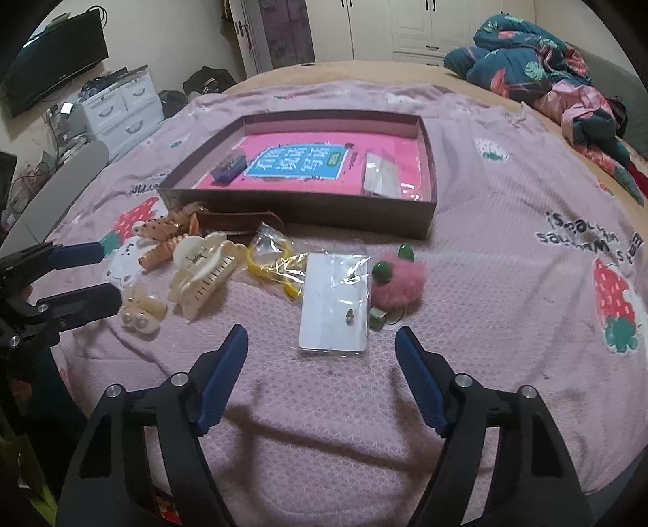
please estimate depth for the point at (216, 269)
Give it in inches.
About 6.9 in.

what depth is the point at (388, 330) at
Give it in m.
About 0.151 m.

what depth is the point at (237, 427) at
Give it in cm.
About 12.1 cm.

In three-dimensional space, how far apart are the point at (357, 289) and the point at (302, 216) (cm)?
About 9.3 cm.

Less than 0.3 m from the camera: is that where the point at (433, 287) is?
Yep.

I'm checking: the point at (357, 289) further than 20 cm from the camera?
Nope.

